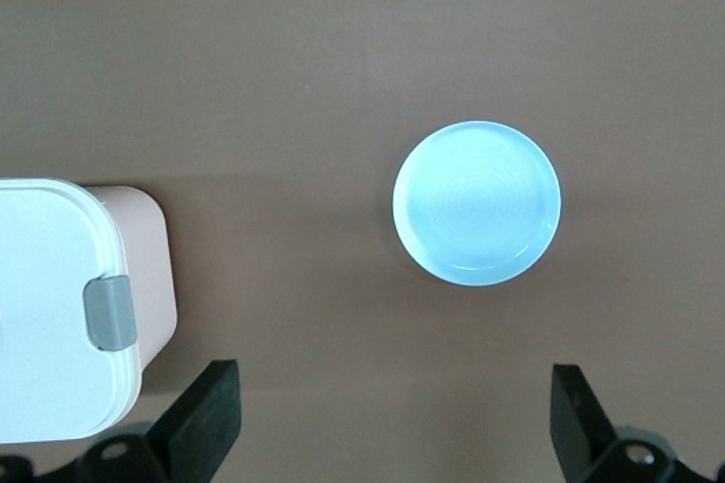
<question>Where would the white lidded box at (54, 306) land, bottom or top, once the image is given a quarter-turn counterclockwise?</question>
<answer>Bottom</answer>
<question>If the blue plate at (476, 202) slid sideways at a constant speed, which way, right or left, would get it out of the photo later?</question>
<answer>Left</answer>
